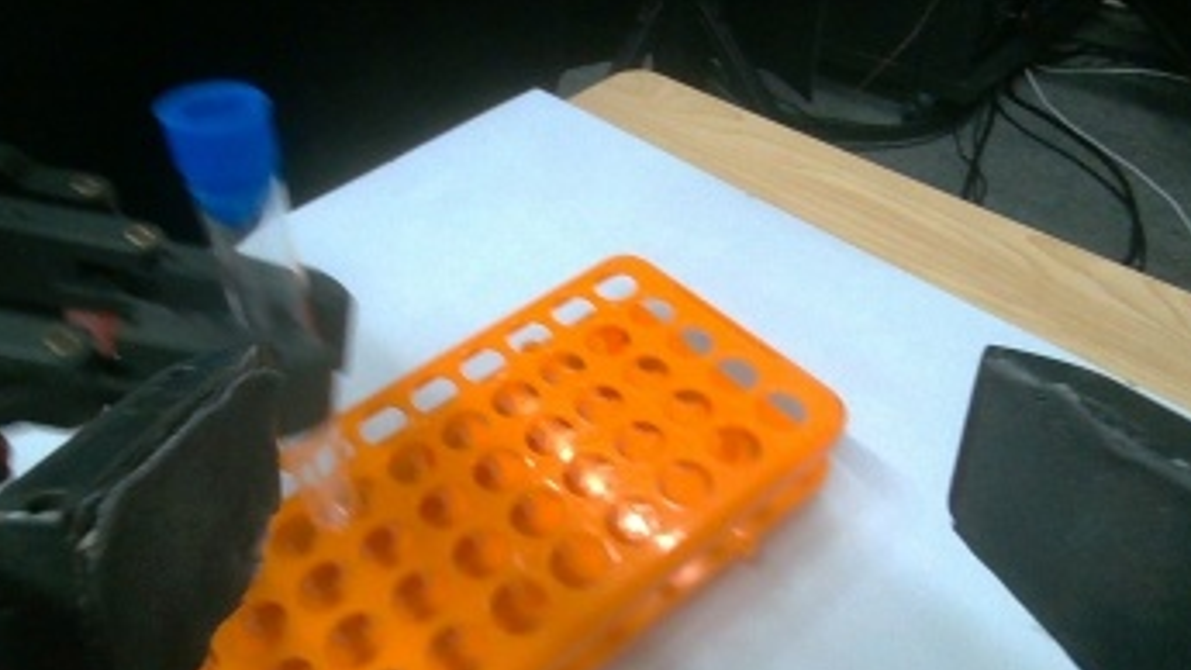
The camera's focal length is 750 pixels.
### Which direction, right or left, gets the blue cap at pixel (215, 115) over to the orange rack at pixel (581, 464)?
right

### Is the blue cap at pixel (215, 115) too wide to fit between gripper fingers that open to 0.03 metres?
nope

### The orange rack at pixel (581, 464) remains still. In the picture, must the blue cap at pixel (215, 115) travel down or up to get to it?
down

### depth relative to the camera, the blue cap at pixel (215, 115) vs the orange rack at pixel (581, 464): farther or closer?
closer

